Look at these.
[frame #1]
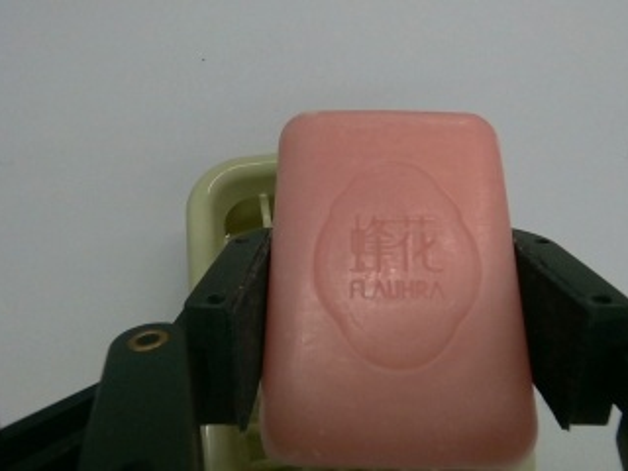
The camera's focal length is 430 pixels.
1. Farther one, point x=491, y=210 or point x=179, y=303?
point x=179, y=303
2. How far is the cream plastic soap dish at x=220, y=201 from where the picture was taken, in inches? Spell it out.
six inches
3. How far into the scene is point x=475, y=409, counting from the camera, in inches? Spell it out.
three inches
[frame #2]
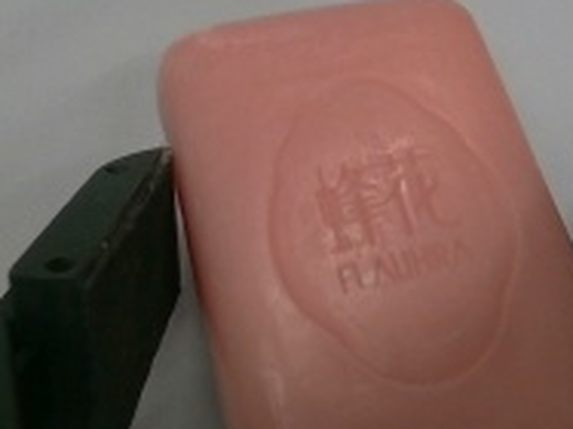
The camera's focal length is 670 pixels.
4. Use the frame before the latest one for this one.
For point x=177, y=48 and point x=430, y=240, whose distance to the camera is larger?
point x=177, y=48
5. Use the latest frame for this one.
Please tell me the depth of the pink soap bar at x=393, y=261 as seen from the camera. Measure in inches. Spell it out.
four inches
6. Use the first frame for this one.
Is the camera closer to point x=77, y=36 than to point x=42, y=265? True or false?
false
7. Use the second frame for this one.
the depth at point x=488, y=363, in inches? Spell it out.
three inches
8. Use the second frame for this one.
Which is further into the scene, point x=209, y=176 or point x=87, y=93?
point x=87, y=93
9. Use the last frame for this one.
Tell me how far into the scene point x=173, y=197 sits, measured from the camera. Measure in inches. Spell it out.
four inches
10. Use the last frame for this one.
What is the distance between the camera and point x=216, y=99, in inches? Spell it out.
four inches
